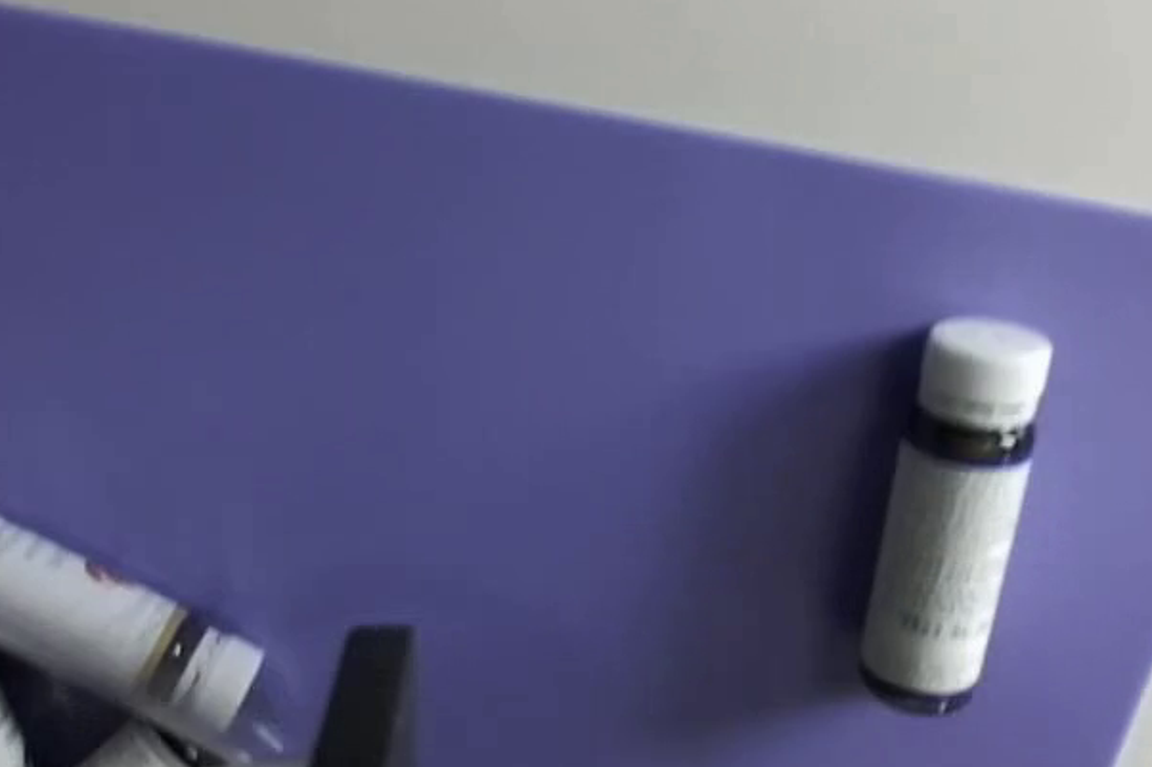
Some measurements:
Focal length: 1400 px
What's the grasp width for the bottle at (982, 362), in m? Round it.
Around 0.02m, I'd say.
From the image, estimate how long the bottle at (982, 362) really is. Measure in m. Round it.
Somewhere around 0.08m.
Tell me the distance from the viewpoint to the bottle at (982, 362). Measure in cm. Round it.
Estimated at 25cm.
